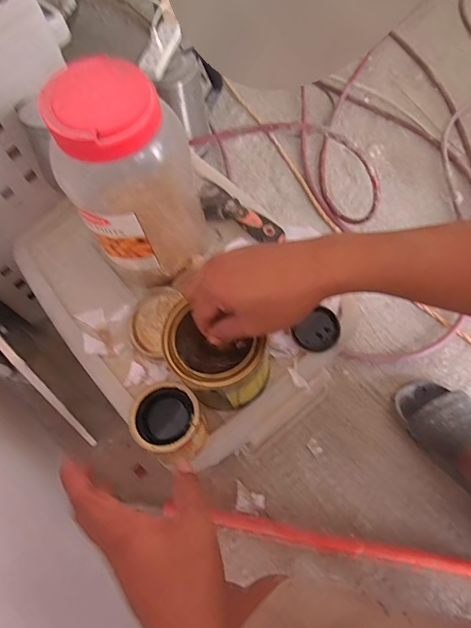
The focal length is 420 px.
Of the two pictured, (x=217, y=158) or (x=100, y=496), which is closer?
(x=100, y=496)

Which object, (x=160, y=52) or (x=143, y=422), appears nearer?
(x=143, y=422)

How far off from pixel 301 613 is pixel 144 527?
0.702ft

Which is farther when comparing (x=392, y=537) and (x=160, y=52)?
(x=160, y=52)

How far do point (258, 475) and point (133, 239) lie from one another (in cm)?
46.9

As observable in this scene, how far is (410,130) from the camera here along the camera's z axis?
1028mm

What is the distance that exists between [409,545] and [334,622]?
0.339 m

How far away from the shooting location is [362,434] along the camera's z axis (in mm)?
745

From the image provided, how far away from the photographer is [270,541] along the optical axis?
2.195ft

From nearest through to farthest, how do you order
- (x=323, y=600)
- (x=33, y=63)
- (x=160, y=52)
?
(x=323, y=600) → (x=33, y=63) → (x=160, y=52)

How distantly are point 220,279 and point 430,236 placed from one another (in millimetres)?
160

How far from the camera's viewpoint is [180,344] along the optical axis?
448 millimetres

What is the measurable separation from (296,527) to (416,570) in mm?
186

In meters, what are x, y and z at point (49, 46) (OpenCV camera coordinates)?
(-0.232, -0.333, 0.521)

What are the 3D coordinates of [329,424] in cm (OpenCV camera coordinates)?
(17.0, 20.0, 75.7)

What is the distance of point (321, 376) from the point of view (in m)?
0.530

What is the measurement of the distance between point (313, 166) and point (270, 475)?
700 millimetres

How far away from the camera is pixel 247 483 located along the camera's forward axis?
0.720 m

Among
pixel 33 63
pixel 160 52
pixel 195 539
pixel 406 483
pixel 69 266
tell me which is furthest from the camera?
pixel 160 52

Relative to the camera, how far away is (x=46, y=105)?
39.0 cm

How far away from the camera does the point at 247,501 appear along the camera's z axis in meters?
0.701

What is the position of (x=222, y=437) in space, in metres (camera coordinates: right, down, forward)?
(-0.016, 0.148, 0.501)

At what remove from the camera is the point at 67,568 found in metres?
0.409
